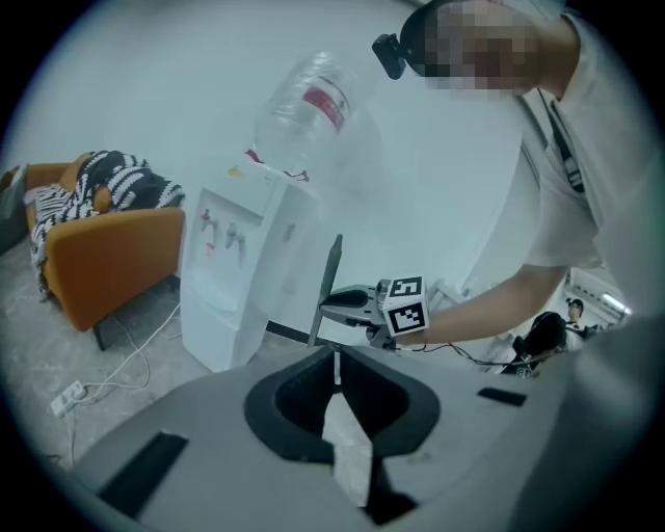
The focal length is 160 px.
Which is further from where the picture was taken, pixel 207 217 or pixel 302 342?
pixel 302 342

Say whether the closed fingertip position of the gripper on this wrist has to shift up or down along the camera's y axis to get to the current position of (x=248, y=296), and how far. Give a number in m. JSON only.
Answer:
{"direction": "down", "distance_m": 0.036}

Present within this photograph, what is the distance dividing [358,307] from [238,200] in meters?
0.37

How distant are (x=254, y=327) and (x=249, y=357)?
0.31m

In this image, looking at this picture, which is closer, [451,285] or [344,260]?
[344,260]

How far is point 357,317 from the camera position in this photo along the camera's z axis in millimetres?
260

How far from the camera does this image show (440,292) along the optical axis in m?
0.90

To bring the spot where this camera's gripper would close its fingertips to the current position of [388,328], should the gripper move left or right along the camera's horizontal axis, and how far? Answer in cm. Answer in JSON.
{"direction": "right", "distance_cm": 7.8}

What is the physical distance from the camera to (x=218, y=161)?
31.9 centimetres

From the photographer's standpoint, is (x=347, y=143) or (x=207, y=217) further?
(x=347, y=143)

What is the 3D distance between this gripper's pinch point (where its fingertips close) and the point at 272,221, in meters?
0.32

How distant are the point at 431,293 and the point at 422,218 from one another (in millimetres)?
502

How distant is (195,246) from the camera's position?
0.41 meters

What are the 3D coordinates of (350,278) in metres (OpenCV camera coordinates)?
(0.085, 0.075, 0.862)

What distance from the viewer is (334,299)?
0.31 m

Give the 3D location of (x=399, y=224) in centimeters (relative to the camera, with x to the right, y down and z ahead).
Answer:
(33.9, -21.5, 78.1)

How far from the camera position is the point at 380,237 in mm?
796

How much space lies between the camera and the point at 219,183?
331 mm

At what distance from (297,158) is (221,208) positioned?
0.848 feet

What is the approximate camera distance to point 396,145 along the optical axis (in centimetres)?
64.0

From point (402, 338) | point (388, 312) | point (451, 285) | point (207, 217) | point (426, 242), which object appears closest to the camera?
point (388, 312)

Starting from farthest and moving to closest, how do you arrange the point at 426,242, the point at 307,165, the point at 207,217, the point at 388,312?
the point at 426,242, the point at 307,165, the point at 207,217, the point at 388,312

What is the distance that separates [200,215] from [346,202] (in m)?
0.60

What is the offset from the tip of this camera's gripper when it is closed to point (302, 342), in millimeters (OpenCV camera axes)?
(-231, 476, 895)

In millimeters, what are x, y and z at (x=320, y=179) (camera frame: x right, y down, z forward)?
(-68, -402, 673)

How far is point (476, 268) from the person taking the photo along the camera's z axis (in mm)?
934

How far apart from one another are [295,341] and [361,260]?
69.9 cm
